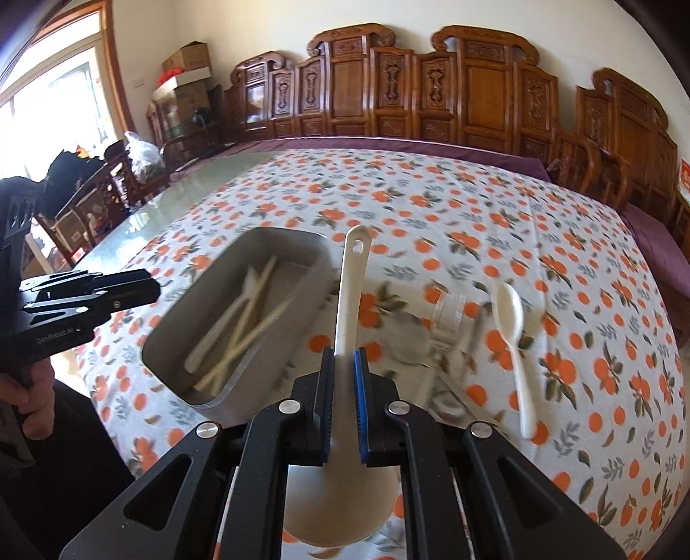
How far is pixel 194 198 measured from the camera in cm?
59.5

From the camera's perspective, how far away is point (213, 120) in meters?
1.47

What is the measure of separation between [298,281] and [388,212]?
0.621ft

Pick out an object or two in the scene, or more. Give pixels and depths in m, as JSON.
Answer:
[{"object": "metal tray", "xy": [298, 297], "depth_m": 0.226}, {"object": "white spoon", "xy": [510, 328], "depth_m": 0.224}, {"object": "white ladle", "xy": [345, 328], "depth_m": 0.134}]

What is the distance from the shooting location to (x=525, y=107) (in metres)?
0.75

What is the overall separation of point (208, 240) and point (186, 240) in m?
0.06

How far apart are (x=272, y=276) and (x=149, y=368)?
0.18 m

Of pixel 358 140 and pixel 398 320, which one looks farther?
pixel 358 140

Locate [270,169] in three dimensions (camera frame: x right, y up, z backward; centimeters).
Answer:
(-19.6, 32.7, -64.2)

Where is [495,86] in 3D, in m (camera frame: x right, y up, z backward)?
(0.683, 0.917, -0.776)

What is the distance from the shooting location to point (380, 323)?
10.06 inches

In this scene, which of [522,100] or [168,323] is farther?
[522,100]

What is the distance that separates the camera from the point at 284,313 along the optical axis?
0.21 metres

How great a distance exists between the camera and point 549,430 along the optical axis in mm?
150

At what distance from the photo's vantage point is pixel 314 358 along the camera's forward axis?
237mm

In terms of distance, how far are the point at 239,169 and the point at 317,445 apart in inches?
32.22

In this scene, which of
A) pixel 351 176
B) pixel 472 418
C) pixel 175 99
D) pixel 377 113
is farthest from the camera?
pixel 175 99

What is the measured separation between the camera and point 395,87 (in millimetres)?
1009
